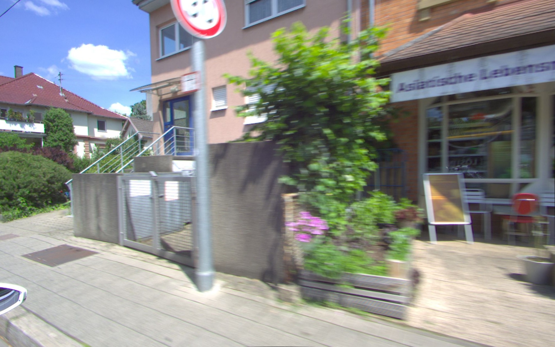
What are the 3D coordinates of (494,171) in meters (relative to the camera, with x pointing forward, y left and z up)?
(5.55, -4.23, 0.13)

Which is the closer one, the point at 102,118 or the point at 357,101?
the point at 357,101

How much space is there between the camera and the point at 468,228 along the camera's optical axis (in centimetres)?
484

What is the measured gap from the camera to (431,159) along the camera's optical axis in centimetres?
655

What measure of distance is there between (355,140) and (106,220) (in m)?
4.82

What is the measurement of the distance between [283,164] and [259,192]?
455 millimetres

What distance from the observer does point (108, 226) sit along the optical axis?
5.33 m

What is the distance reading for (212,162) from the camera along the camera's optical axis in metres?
3.63

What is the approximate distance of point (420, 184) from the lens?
245 inches

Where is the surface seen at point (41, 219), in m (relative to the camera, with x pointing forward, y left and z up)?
(7.76, 6.47, -1.08)

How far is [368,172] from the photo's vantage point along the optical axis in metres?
6.00

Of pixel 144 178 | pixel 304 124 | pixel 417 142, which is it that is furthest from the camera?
pixel 417 142

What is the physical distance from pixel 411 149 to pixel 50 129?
3108cm

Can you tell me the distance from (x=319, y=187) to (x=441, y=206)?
256 centimetres

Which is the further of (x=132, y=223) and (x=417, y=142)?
(x=417, y=142)

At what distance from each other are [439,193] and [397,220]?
135 centimetres

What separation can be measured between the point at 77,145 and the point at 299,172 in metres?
33.3

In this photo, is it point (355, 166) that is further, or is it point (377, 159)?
point (377, 159)

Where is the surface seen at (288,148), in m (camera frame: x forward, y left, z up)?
(3.24, -0.13, 0.33)

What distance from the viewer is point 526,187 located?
5.32m

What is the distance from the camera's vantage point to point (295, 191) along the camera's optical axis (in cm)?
342

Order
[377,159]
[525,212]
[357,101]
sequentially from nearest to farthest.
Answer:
[357,101], [525,212], [377,159]

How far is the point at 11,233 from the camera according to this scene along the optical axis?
6.23m
